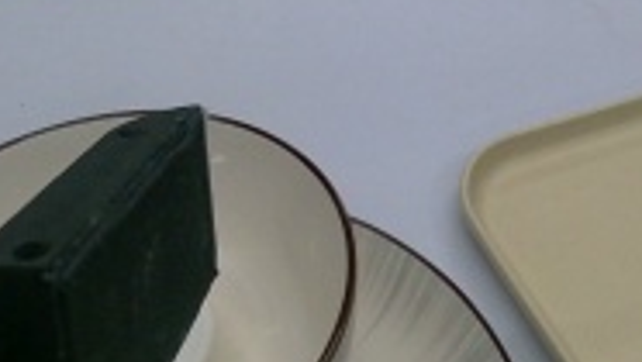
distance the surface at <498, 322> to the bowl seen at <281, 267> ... 79 millimeters
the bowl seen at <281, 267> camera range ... 212 millimeters
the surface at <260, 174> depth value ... 210 millimeters
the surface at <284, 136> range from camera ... 313 millimeters
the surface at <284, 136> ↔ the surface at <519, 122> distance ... 100 millimeters
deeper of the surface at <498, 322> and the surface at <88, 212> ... The surface at <498, 322>
